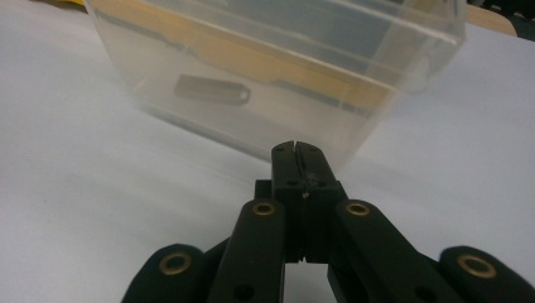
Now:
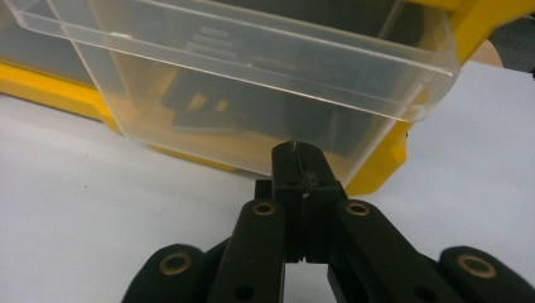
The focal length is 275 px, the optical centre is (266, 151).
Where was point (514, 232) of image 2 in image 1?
[505, 158]
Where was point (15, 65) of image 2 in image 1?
out of view
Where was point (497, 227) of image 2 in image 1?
[491, 153]
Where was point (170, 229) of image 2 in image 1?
[214, 118]
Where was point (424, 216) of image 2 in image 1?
[428, 137]
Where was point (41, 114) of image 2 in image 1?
[108, 27]
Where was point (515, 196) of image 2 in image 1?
[511, 133]
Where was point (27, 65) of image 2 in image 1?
out of view
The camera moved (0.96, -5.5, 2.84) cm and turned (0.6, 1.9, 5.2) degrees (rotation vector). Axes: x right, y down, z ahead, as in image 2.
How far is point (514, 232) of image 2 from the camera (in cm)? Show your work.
Same point in image 1: (505, 158)
Lens distortion: small
Corrected for the turn = (505, 158) rotated by (-0.6, -1.9, -5.2) degrees = (489, 140)
Disparity in y = 140 - 232 = -92 px
Pixels from centre = 140 - 151 = -11 px
Depth = (focal length · move down - pixels from centre · move ahead) / disparity = (275 · (-5.5) - (-11) · 2.84) / (-92) = (-1512.5 - (-31.24)) / (-92) = -1481.26 / (-92) = 16.1 cm
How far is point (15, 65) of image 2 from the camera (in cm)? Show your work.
Same point in image 1: out of view, so can't triangulate
Depth ≈ 15.4 cm
